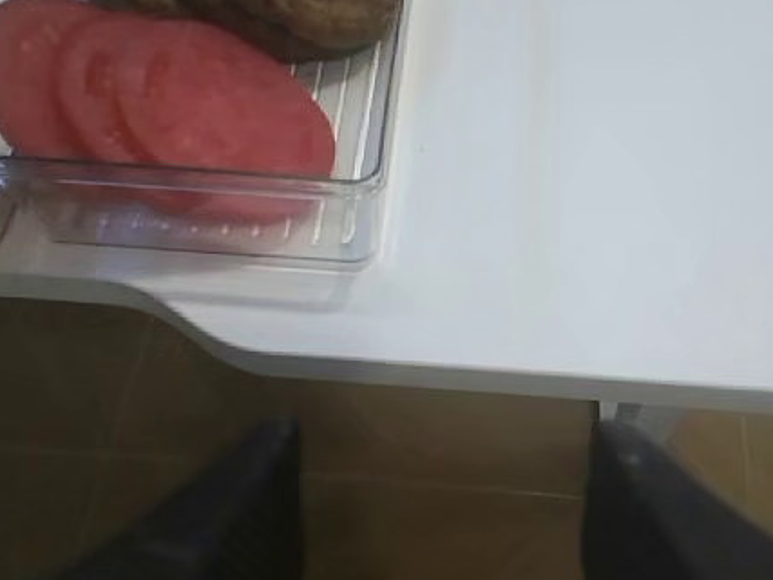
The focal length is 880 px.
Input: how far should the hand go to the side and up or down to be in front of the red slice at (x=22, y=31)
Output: 5.5 inches left, 1.7 inches up
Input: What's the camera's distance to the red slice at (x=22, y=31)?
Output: ~11.7 inches
